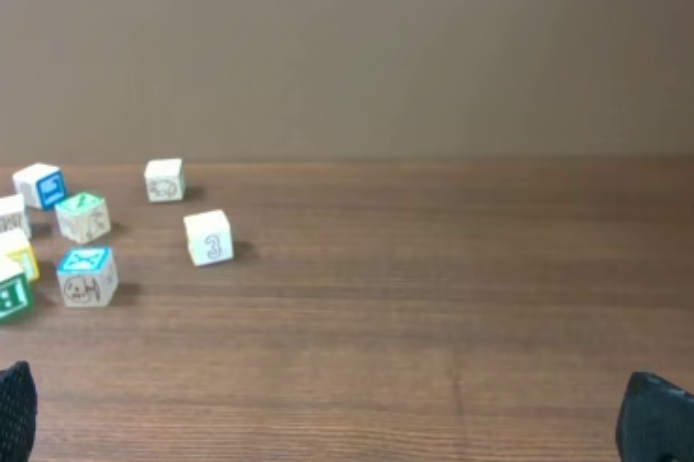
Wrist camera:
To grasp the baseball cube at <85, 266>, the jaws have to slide left.
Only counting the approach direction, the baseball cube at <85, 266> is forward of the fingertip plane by 27.6 centimeters.
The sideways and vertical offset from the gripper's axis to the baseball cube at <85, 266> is 16.6 centimeters to the left and 15.4 centimeters down.
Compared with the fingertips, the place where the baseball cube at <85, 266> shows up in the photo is higher.
